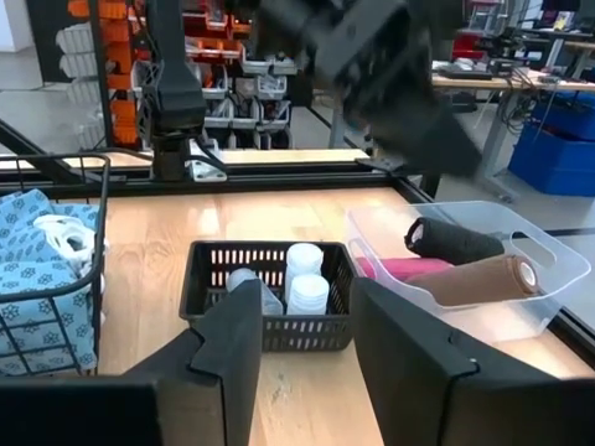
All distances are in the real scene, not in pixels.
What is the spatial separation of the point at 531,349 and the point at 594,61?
540.1 cm

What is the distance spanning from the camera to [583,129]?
8.227 ft

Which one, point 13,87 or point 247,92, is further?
point 13,87

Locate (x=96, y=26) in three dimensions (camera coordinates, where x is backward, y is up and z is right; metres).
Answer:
(-1.944, 0.991, -1.017)

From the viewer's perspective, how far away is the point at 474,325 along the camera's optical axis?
360 mm

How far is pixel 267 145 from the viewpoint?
2.12 m

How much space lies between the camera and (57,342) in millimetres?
243

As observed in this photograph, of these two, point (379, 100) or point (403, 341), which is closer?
point (403, 341)

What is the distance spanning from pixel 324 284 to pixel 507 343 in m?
0.19

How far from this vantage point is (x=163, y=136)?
0.54 meters

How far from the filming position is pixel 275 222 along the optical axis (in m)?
0.54

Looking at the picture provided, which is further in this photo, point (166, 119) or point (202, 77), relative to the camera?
point (202, 77)

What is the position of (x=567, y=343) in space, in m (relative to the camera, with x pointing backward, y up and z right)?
(-0.391, -0.113, 0.250)

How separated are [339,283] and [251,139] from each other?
71.61 inches

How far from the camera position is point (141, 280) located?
1.347 ft

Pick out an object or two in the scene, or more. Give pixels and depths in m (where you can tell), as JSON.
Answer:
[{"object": "pink roll", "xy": [401, 268]}, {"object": "brown roll", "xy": [474, 284], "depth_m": 0.356}, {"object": "clear plastic box", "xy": [562, 268]}, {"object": "small black block", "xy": [453, 242], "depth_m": 0.436}]

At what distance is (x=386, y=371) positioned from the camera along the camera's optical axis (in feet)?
0.27

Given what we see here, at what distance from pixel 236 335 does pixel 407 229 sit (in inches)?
17.20
